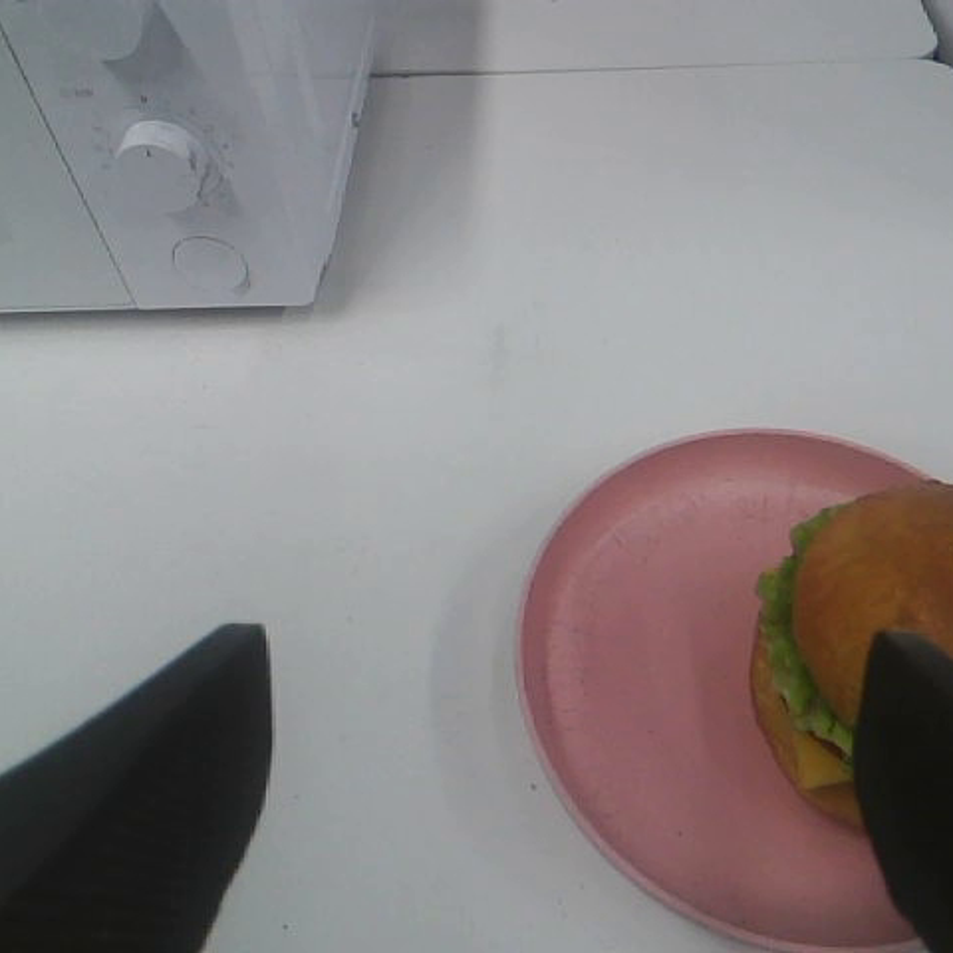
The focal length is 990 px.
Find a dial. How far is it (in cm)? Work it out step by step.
Position in the image: (163, 167)
Endpoints: (165, 122), (165, 211)
Span in the image = 211 - 122 = 89 px
True span: about 3.8 cm
Distance from the camera = focal length * true span / span in the image = 990 * 3.8 / 89 = 42.3 cm
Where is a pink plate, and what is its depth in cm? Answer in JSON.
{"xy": [640, 606], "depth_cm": 40.1}
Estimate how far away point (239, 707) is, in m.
0.110
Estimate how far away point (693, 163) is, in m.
0.605
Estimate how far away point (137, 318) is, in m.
0.547
